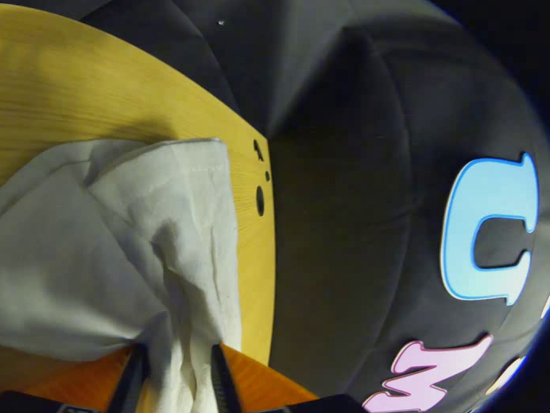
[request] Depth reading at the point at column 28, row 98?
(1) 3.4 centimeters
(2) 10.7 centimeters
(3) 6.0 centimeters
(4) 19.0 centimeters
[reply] 3
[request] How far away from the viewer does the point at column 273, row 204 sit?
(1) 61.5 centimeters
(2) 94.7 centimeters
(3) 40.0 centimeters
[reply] 1
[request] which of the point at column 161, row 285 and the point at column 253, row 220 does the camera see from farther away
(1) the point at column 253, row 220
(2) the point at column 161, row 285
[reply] 1
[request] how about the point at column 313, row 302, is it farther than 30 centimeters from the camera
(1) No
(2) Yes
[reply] 2
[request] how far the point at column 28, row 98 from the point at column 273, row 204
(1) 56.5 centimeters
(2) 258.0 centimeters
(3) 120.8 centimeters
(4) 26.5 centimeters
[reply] 1
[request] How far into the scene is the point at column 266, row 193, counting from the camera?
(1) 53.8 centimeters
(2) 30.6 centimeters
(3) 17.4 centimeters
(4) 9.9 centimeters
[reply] 1
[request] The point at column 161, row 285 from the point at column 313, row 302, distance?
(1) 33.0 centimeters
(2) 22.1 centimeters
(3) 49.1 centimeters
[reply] 3
